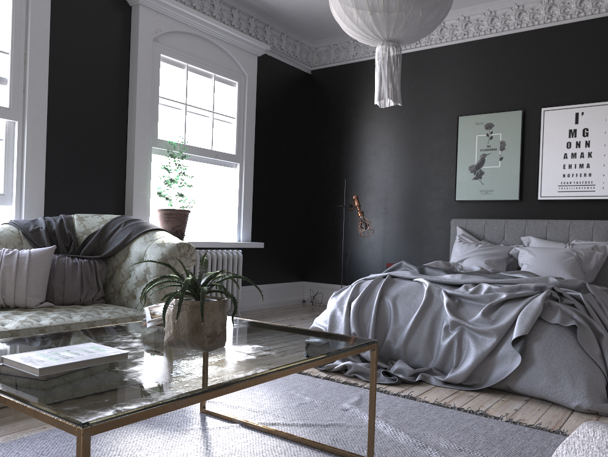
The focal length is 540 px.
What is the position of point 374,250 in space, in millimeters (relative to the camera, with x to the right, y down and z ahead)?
(974, 311, 7544)

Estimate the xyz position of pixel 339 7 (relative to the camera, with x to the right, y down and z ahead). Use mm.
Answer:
(213, -1341, 3321)

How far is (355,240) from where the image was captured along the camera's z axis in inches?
304

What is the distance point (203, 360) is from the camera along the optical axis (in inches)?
75.0

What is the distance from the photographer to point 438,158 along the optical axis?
7045mm

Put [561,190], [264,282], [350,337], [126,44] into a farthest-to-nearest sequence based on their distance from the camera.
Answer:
[264,282]
[561,190]
[126,44]
[350,337]

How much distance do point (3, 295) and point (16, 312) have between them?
0.68 ft

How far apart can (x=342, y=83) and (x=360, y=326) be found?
464 centimetres

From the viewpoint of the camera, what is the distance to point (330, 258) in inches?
313

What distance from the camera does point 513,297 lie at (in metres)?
3.88

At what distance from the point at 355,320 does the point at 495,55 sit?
164 inches

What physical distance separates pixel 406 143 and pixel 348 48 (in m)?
1.67

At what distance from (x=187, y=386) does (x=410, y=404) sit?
2101mm

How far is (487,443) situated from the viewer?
272 cm

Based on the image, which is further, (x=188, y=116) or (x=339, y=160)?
(x=339, y=160)

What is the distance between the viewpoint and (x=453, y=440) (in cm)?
275

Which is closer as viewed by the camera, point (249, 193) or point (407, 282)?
point (407, 282)

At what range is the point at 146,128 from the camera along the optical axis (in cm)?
566

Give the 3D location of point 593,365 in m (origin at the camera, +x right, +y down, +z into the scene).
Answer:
(1.83, 0.86, 3.41)

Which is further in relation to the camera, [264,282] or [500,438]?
[264,282]

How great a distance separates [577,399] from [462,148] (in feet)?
13.4

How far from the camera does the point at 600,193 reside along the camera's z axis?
5.90 meters

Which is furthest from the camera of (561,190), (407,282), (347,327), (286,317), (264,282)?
(264,282)
